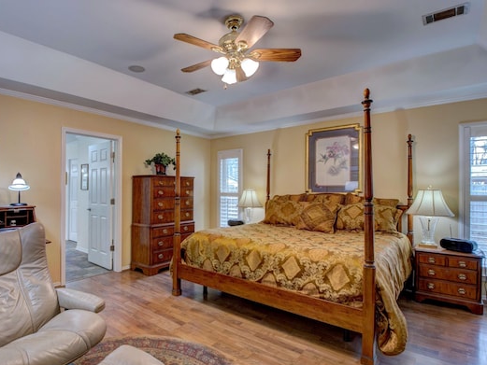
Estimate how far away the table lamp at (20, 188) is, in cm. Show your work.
Edge pixels: (21, 174), (12, 204)
Actual size ≈ 37.3 cm
Apparent size = √((21 − 12)² + (204 − 174)²) = 31 px
Focal length ≈ 290 px
Distance = focal length × actual size ÷ apparent size = 290 × 37.3 ÷ 31 = 348.9 cm
